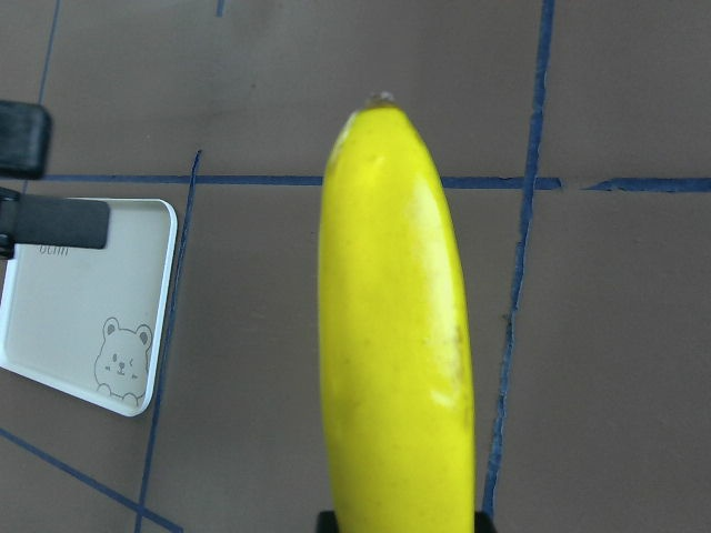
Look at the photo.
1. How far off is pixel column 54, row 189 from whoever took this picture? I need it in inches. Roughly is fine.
31 inches
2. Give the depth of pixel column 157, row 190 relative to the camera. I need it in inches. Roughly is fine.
26 inches
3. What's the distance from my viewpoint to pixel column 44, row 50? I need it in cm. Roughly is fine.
86 centimetres
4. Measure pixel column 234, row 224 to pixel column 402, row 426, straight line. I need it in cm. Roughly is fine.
50 centimetres
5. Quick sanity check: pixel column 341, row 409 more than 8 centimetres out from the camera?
Yes
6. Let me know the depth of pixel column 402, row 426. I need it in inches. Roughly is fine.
4 inches
